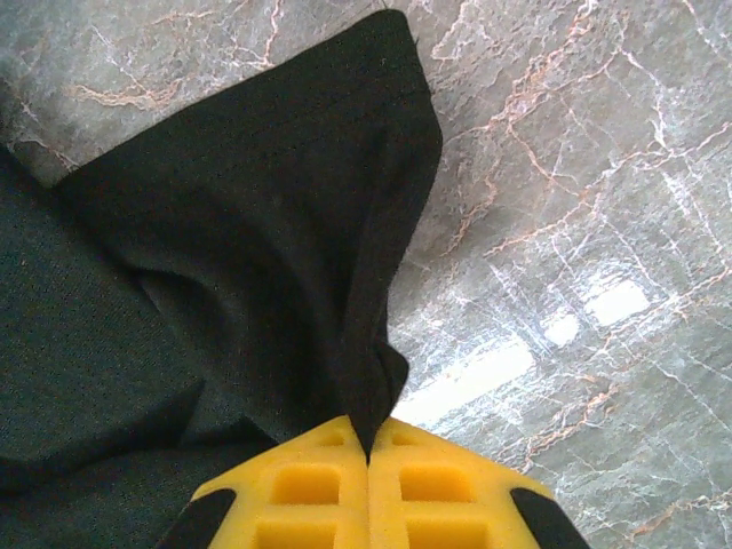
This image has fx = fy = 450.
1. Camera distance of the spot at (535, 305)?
about 12.4 cm
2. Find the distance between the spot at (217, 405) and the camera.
about 13.7 cm
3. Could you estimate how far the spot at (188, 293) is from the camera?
about 12.5 cm
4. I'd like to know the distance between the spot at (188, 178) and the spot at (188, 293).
about 3.1 cm
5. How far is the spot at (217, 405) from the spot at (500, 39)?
about 12.8 cm
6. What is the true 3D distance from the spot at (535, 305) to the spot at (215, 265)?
about 8.9 cm
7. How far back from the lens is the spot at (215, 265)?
about 12.3 cm
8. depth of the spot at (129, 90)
about 11.6 cm
